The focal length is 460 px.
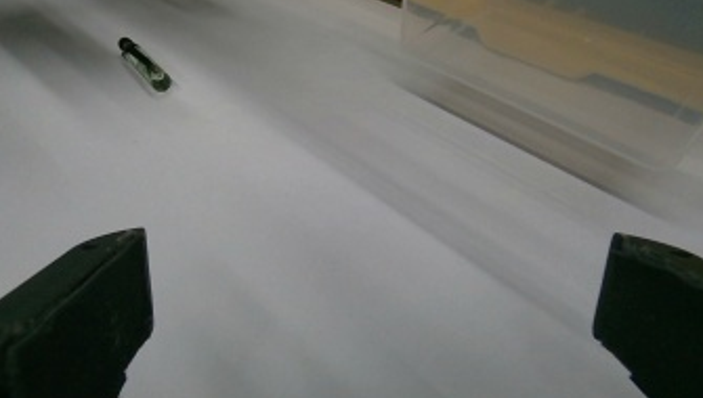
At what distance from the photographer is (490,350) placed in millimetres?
140

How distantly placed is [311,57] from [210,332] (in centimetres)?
16.3

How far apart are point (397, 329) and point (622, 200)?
0.344 feet

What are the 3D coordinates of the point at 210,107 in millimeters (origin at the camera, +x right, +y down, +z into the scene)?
(-69, -45, 221)

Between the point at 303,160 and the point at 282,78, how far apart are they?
6.4 centimetres

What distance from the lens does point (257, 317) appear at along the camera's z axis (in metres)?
0.147

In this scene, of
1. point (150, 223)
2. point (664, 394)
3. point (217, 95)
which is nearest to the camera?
point (664, 394)

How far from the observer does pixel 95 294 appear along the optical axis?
0.062 metres

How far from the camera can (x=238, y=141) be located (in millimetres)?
205

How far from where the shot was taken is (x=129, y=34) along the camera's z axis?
0.272m

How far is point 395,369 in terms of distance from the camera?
0.136 m

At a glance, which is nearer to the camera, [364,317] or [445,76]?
[364,317]

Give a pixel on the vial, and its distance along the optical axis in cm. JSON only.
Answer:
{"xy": [143, 63], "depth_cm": 23.5}

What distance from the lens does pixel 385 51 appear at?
0.834 ft

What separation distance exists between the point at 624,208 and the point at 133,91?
231 mm

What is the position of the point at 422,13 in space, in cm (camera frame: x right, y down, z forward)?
(4.1, -10.9, 27.1)

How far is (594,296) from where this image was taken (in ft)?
0.499

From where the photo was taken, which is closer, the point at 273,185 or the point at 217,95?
the point at 273,185
